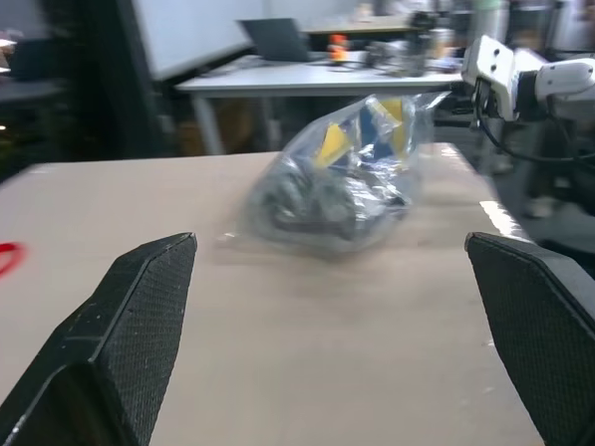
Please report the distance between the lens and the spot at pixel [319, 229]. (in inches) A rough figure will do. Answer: 16
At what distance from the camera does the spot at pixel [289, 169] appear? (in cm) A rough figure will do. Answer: 43
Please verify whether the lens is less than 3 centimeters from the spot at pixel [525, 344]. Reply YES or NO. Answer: NO
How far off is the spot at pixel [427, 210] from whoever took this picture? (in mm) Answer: 448
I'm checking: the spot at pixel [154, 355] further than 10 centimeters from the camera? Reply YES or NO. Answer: NO
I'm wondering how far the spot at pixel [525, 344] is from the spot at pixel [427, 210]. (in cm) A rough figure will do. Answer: 39
